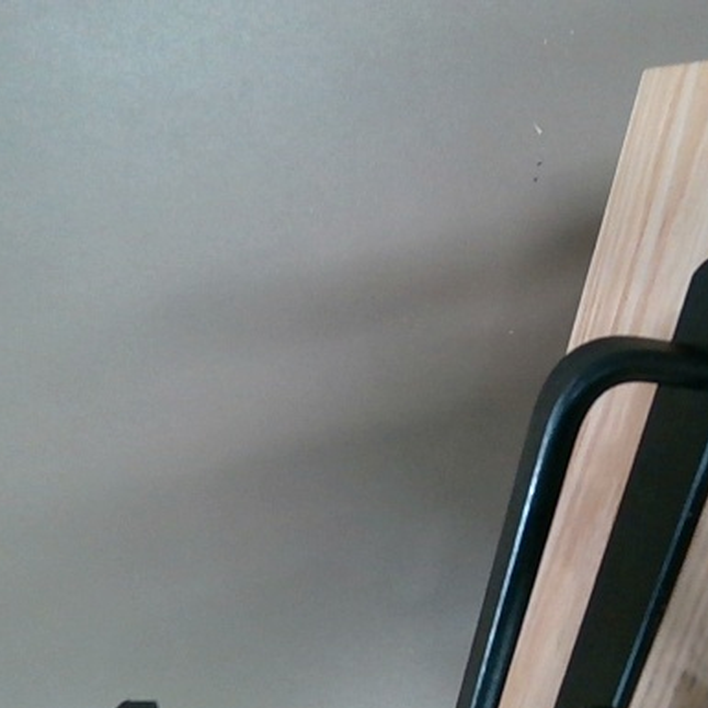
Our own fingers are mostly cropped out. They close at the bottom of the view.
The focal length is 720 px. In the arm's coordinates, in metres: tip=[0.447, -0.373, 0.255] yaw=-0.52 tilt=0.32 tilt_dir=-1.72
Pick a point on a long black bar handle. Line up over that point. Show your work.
Long black bar handle: pixel (515, 556)
Spot straight below the gripper: (335, 346)
Gap right in the image ≈ 0.035 m
Gap up in the image ≈ 0.029 m (measured parallel to the ground, though from here the point appears below the landing spot)
Image right, in the arm's axes = (cos(yaw), sin(yaw)) = (cos(-0.52), sin(-0.52)) = (0.868, -0.497)
Image up, in the arm's axes = (-sin(yaw), cos(yaw)) = (0.497, 0.868)
Move = gap right × image right + gap up × image up = 0.035 × (0.868, -0.497) + 0.029 × (0.497, 0.868) = (0.045, 0.008) m
New position = tip + move = (0.447, -0.373) + (0.045, 0.008) = (0.492, -0.365) m
Length of the move = √(0.045² + 0.008²) = 0.046 m
Lined up already (within 0.02 m)? 0.046 ≥ 0.02, so no
